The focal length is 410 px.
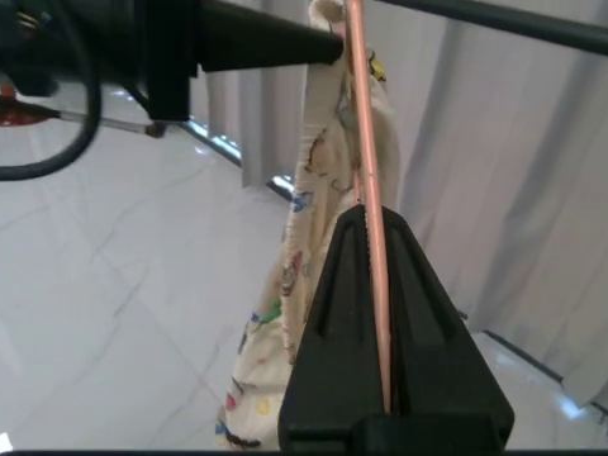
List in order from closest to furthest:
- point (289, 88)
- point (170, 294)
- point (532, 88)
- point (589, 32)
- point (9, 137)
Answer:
1. point (589, 32)
2. point (532, 88)
3. point (170, 294)
4. point (289, 88)
5. point (9, 137)

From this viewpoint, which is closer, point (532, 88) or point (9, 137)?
point (532, 88)

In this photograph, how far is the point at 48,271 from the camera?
1.613 m

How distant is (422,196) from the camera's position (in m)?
1.533

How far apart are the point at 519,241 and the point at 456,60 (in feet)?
2.011

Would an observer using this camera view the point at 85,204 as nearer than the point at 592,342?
No

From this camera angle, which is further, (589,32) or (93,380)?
(93,380)

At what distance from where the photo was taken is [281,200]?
2.185 m

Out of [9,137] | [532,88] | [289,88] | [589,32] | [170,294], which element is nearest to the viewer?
[589,32]

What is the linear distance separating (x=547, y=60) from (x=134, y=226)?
1713mm

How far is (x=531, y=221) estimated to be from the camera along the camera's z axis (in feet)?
4.064

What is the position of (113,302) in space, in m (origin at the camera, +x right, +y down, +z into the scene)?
(-0.681, 0.267, 1.522)

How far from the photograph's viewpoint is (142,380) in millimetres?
1269

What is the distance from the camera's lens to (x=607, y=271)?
112.2cm

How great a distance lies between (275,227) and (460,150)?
0.957 m

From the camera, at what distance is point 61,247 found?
1736mm

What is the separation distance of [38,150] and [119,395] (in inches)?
65.86

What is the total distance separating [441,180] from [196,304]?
100.4cm

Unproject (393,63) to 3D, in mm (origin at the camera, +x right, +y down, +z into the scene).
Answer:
(310, -565, 1389)

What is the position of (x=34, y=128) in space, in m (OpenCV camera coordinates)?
(-1.556, -0.578, 2.478)

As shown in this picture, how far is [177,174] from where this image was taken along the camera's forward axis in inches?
91.43

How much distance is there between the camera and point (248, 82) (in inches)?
72.36

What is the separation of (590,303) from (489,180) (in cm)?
48.9
